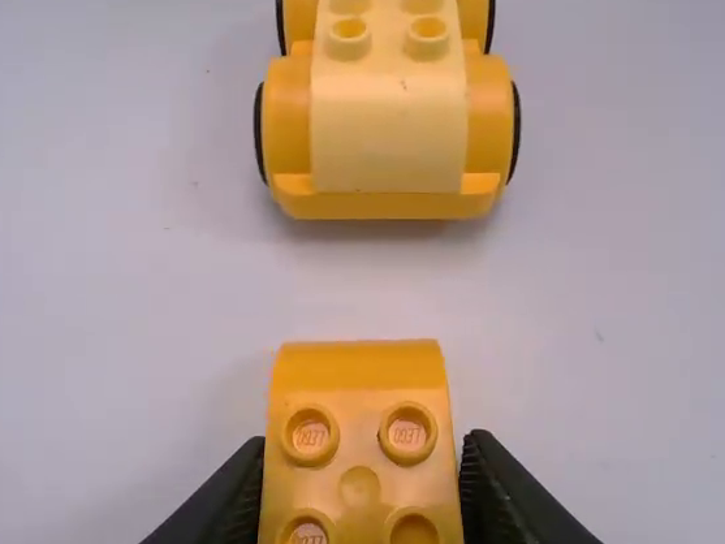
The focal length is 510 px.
Give the 3D distance separating the surface at (659, 89) and the surface at (194, 404). They're about 0.162m apart.
What depth would a depth sensor at the camera report for the surface at (65, 204)? Roughly 0.138m from the viewpoint.
What is the distance between the camera and the surface at (194, 404)? 0.110m, roughly.
Does the surface at (44, 80) appear closer to the camera than the surface at (210, 543) in this picture? no
Compute the depth of the surface at (659, 89) in camera coordinates. Looks like 0.157m.
So how far away from us is the surface at (341, 95) in this picture? Close to 0.105m.
